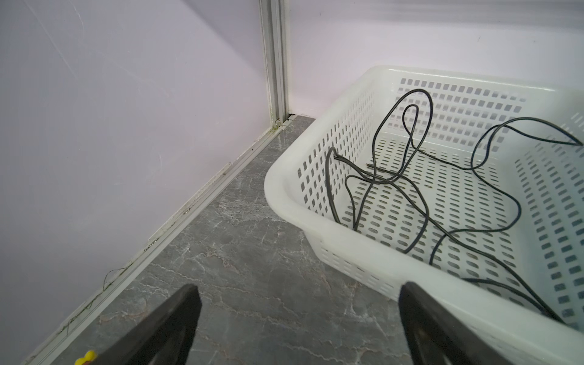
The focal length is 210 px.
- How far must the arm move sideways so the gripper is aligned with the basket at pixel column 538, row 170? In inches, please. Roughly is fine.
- 12 inches to the right
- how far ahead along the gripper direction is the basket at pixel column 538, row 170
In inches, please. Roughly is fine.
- Roughly 6 inches
